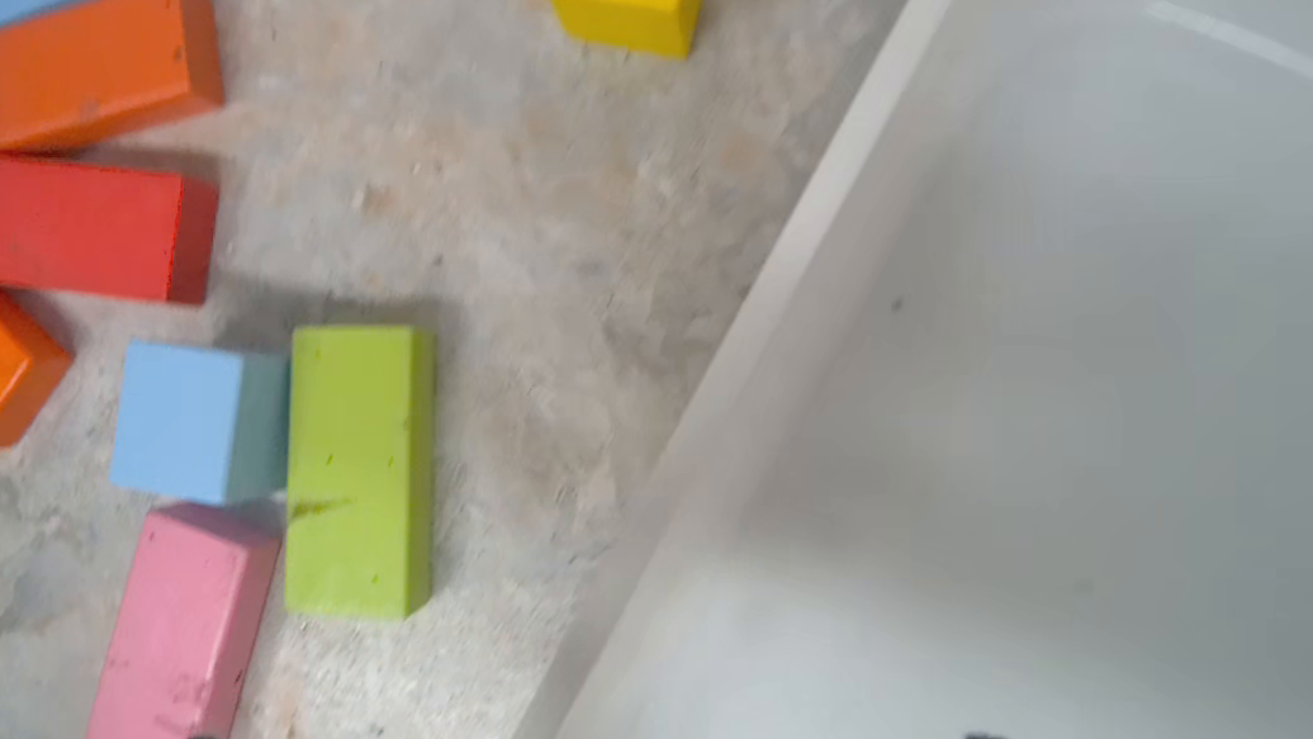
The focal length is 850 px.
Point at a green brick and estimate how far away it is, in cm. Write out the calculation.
Location: (361, 373)
Opposite edges: (289, 470), (432, 473)
Apparent size = √((432 − 289)² + (473 − 470)²) = 143 px
Actual size ≈ 3.3 cm
Distance from the camera = focal length × actual size ÷ apparent size = 850 × 3.3 ÷ 143 = 19.6 cm
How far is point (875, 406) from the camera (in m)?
0.184
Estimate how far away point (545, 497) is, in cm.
20.1
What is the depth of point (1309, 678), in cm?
16.5
